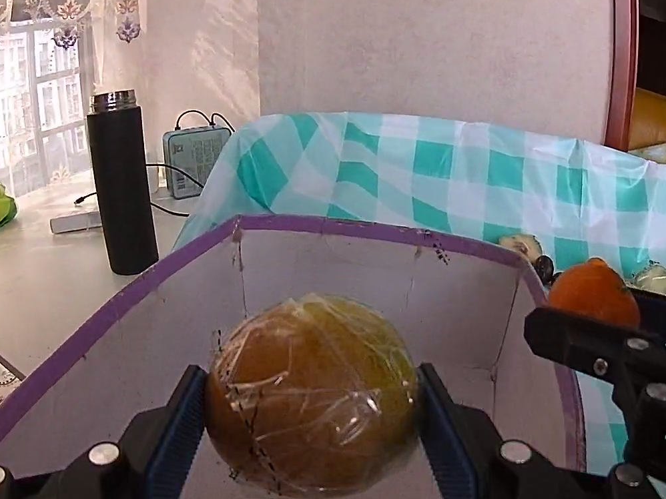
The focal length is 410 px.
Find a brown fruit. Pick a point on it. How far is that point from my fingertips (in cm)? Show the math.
Where the fingertips would meet: pixel (311, 378), depth: about 13.1 cm
Brown fruit: pixel (311, 390), depth: about 9.5 cm
Forward = object depth - fingertip depth = 9.5 - 13.1 = -3.6 cm
Right of the fingertips: about 0.0 cm
Down from the fingertips: about -0.6 cm
Total distance = sqrt(forward^2 + right^2 + down^2) = sqrt((-3.6)^2 + 0.0^2 + (-0.6)^2) = 3.6 cm
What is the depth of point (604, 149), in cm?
51.2
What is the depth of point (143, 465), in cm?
7.2
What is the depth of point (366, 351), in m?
0.104
